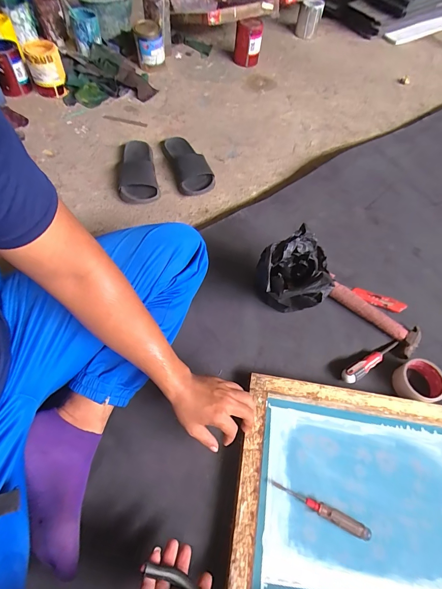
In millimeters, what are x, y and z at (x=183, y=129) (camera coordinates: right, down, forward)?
(-125, -554, 1066)

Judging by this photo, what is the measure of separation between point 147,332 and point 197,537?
343mm

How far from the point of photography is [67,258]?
376 millimetres

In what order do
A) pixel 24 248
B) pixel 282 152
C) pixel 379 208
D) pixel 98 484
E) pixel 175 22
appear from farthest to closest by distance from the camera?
pixel 175 22 → pixel 282 152 → pixel 379 208 → pixel 98 484 → pixel 24 248

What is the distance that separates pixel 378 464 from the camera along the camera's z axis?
0.590 m

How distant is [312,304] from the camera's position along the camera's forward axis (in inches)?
24.72

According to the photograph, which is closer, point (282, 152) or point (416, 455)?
point (416, 455)

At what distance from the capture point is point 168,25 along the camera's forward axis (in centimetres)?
116.1

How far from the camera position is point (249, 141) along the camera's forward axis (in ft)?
3.448

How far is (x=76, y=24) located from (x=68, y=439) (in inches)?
52.79

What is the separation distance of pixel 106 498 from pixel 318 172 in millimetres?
951

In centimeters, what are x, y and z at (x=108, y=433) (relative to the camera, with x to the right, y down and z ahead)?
(-20.6, 25.4, 58.3)

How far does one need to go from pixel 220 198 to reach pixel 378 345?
0.575m

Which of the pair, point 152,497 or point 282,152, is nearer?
point 152,497

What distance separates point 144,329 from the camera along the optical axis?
48.1cm

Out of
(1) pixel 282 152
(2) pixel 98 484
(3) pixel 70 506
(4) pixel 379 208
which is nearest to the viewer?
(3) pixel 70 506

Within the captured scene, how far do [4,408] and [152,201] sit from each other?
61.2 centimetres

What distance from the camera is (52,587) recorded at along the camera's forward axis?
1.478 ft

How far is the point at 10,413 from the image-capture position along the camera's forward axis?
44.6 cm

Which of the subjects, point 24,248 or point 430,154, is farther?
point 430,154

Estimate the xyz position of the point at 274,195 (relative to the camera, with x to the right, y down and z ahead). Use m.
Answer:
(0.156, -0.287, 0.924)

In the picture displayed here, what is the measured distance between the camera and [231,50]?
1.257 m

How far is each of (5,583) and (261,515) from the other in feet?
1.184
